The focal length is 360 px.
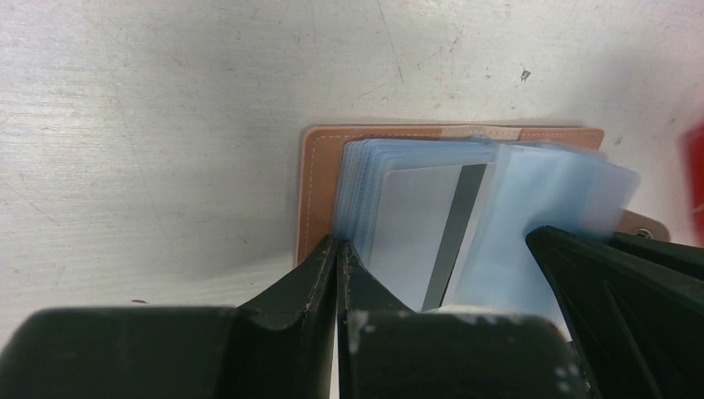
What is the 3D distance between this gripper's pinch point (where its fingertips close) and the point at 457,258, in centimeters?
6.6

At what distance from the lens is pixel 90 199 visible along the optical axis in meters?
0.116

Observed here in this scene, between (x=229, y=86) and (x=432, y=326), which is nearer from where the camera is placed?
(x=432, y=326)

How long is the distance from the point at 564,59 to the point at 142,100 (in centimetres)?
17.1

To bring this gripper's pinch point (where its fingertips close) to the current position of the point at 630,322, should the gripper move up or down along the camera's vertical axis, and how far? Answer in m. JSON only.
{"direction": "down", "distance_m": 0.028}

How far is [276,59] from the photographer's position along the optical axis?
4.55 inches

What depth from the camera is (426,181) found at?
150 mm

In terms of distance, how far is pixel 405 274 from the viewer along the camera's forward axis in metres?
0.170

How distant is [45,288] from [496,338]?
15.3 centimetres

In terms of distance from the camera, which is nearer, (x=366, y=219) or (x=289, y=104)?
(x=289, y=104)

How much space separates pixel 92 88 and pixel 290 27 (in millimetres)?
60

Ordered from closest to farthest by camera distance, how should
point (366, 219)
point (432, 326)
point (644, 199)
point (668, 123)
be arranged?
point (432, 326), point (366, 219), point (668, 123), point (644, 199)

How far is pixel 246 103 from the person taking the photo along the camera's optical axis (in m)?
0.119

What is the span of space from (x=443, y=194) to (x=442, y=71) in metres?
0.051

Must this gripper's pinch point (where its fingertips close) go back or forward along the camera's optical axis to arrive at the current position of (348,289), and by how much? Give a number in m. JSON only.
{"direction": "back", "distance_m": 0.061}

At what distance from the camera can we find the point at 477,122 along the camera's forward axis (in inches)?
6.29

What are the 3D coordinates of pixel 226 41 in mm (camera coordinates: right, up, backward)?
(-37, 49, -108)

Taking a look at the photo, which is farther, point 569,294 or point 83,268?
point 569,294

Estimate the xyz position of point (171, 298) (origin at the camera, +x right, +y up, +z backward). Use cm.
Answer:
(-7.3, -3.8, -14.6)

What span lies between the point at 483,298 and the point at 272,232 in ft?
0.406

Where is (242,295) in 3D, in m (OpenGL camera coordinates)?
(-0.048, -0.041, -0.159)

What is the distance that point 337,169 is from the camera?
0.142 meters

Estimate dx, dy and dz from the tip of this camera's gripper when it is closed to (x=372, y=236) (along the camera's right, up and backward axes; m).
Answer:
(0.015, 0.003, -0.003)

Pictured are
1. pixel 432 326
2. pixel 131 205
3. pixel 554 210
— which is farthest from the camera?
pixel 554 210

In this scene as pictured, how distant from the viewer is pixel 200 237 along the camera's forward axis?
0.451 feet

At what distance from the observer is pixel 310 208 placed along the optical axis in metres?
0.145

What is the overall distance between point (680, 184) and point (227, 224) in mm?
312
